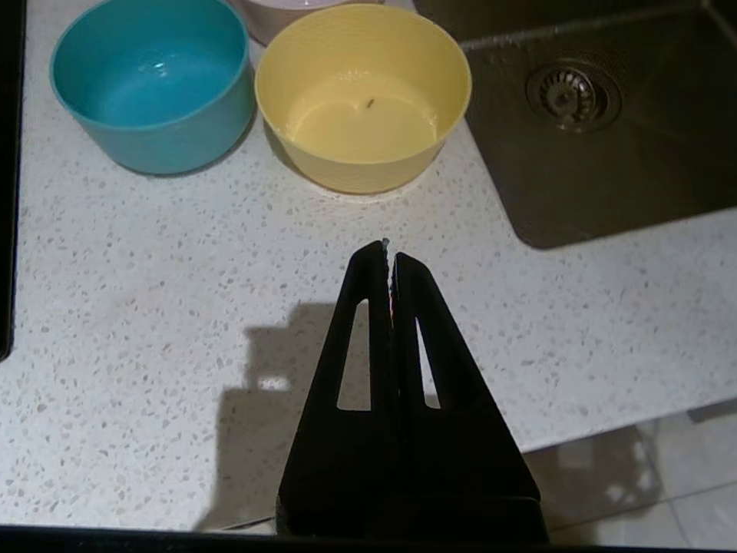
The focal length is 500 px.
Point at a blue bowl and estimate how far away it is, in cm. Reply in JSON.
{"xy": [152, 79], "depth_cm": 32.9}
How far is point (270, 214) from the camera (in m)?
0.29
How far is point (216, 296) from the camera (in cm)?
27.5
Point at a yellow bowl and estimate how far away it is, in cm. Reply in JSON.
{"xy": [363, 74], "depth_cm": 32.6}
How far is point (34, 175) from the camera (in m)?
0.31
